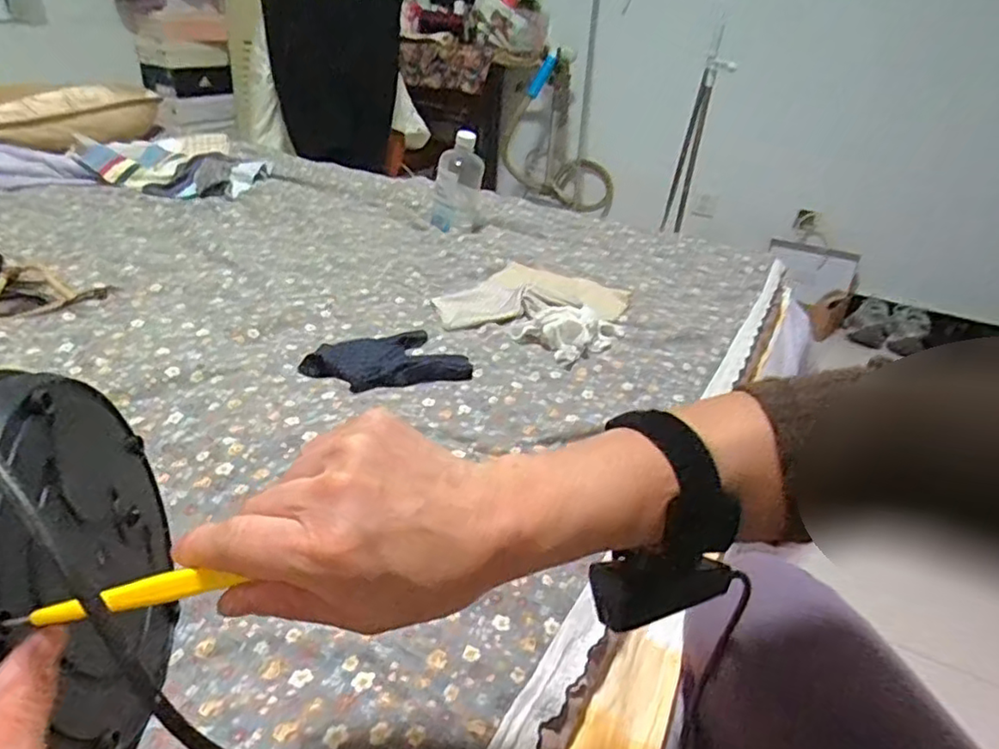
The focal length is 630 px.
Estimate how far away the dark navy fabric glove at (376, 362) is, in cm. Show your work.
Edge pixels: (304, 375), (467, 357)
Physical size ≈ 16.9 cm
Size in the image = sqrt((467 - 304)^2 + (375 - 357)^2) = 164 px
Distance = focal length * physical size / size in the image = 630 * 16.9 / 164 = 64.9 cm
